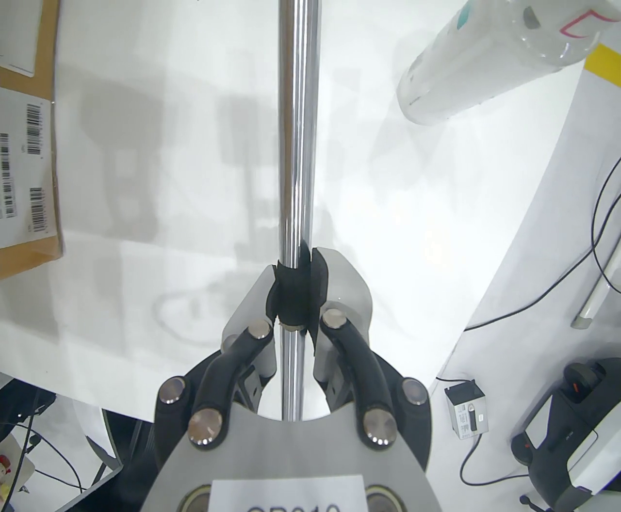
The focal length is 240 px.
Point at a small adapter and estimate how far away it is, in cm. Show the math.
Position in the image: (466, 417)
Opposite edges: (449, 413), (486, 405)
Size in pixels = √((486 - 449)² + (413 - 405)²) = 38 px
Physical size ≈ 13.9 cm
Depth = focal length · physical size / size in pixels = 240 · 13.9 / 38 = 87.8 cm
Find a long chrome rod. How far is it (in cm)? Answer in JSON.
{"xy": [296, 144], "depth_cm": 9.5}
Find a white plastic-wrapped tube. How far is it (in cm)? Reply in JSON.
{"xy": [485, 59], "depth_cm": 7.5}
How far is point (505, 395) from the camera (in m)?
0.872
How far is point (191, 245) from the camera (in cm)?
18.7
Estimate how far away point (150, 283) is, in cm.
19.9
